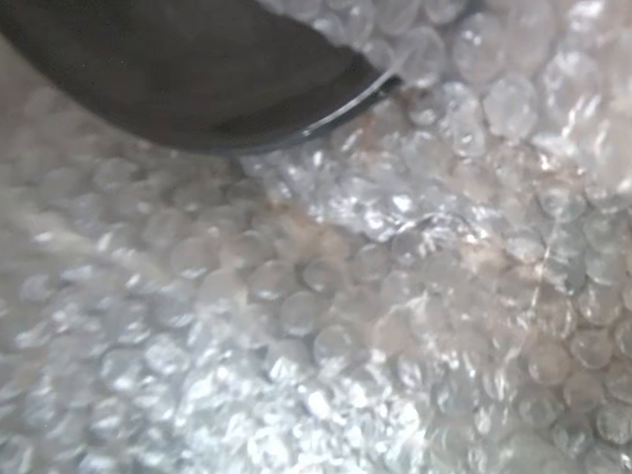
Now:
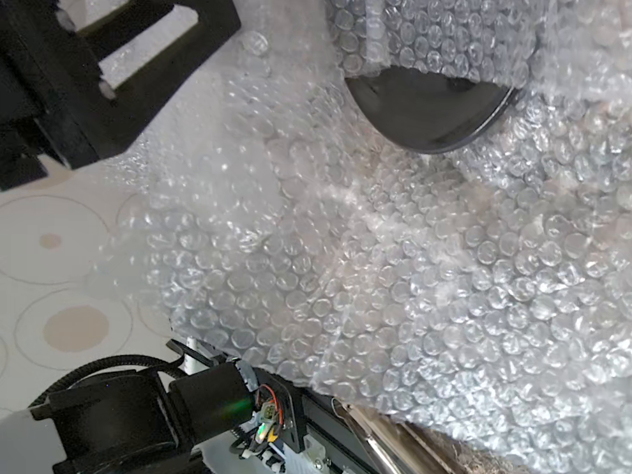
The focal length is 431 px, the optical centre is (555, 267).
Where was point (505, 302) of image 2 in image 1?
[342, 412]
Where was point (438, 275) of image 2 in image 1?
[211, 351]
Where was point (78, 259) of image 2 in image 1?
out of view
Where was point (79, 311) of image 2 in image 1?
out of view
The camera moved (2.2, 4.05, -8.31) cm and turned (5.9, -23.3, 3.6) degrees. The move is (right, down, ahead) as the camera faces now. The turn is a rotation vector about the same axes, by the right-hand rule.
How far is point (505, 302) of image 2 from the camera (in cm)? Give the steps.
Match in image 1: (342, 412)
Lens distortion: small, but non-square pixels can throw off triangulation
Estimated depth ~ 22.0 cm
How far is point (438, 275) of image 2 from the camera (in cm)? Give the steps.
Match in image 1: (211, 351)
Lens distortion: small
Corrected for the turn = (211, 351) rotated by (-5.9, 23.3, -3.6) degrees = (438, 391)
Parallax in y = 391 - 275 = 116 px
Pixels from centre = 391 - 267 = 124 px
Depth = (focal length * move down - pixels from centre * move ahead) / parallax = (431 * 4.05 - 124 * (-8.31)) / 116 = (1745.55 - (-1030.44)) / 116 = 2775.99 / 116 = 23.9 cm
